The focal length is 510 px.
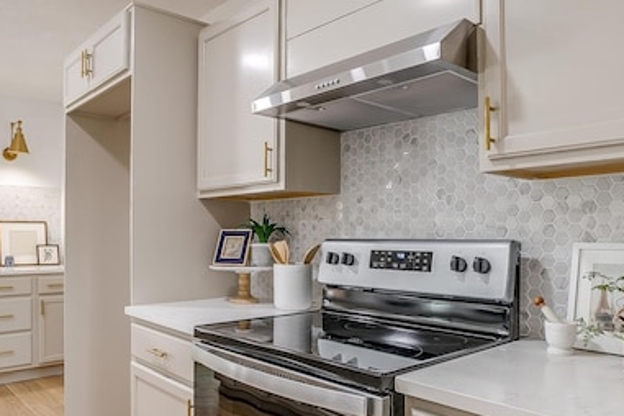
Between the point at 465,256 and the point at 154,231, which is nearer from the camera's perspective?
the point at 465,256

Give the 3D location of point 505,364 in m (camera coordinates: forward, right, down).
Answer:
(1.20, 0.46, 0.37)

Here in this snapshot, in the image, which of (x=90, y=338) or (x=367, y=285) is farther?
(x=90, y=338)

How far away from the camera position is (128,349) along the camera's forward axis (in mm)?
3014

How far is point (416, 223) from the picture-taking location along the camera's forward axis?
6.07 ft

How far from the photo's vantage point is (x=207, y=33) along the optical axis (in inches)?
93.7

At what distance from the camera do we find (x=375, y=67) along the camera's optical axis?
4.66 ft

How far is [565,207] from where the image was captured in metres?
1.47

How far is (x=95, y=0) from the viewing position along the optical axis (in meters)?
2.92

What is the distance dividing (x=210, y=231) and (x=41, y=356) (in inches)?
105

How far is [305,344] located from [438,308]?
48 cm

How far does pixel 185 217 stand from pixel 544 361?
5.51 feet

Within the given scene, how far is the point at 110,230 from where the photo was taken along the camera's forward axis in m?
3.03

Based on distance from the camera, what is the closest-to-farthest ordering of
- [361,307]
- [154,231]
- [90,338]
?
[361,307]
[154,231]
[90,338]

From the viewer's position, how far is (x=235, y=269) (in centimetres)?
224

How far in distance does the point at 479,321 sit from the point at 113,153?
244 cm

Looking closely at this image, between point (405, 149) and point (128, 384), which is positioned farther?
point (128, 384)

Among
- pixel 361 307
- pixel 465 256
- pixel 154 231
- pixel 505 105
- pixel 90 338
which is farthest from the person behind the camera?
pixel 90 338

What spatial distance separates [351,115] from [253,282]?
1076mm

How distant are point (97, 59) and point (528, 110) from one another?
84.5 inches

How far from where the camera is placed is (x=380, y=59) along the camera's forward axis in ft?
4.64

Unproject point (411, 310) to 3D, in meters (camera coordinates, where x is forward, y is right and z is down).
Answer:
(1.69, 0.33, 0.34)

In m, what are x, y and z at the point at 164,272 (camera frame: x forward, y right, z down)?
(2.32, -0.68, 0.30)
